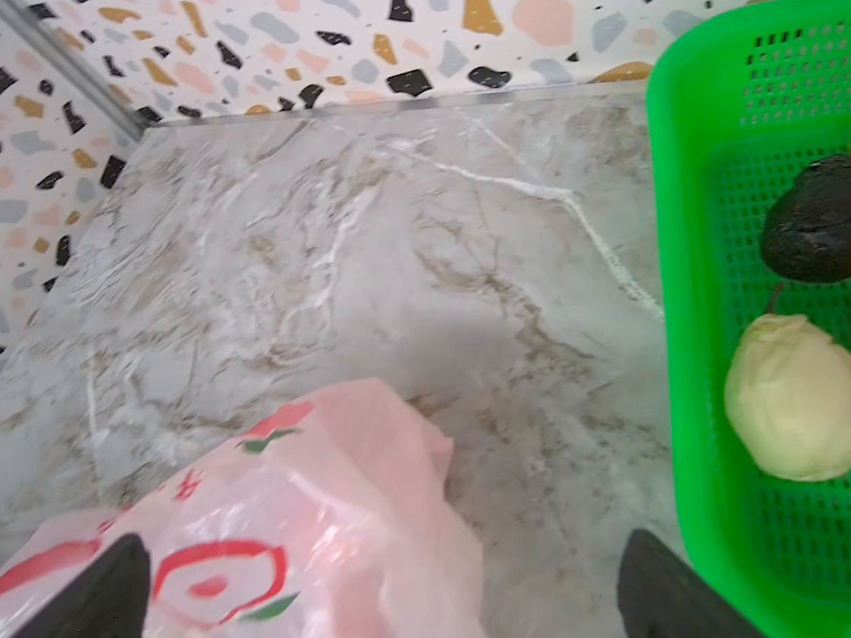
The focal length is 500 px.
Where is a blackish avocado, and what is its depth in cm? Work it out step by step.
Location: (822, 221)
Endpoints: (812, 282), (835, 155)
Size in the image = √((835 − 812)² + (282 − 155)²) = 129 px
Real size ≈ 7.6 cm
Distance from the camera = focal length × real size / size in the image = 500 × 7.6 / 129 = 29.5 cm
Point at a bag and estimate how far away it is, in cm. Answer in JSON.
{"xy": [314, 598], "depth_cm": 22.4}
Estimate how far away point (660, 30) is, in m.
0.453
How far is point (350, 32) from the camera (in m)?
0.570
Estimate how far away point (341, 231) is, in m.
0.542
